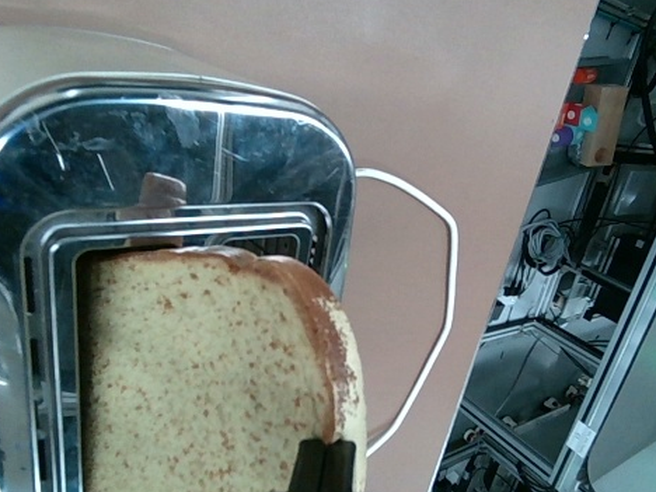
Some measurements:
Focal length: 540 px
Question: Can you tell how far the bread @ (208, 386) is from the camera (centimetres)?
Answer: 18.5 centimetres

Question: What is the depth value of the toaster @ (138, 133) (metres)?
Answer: 0.180 metres

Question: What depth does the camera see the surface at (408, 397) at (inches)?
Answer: 25.8 inches

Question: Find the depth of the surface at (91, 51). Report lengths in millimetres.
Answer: 241 millimetres

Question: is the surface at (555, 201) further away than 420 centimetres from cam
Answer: No

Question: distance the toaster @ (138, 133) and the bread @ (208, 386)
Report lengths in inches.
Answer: 3.4 inches

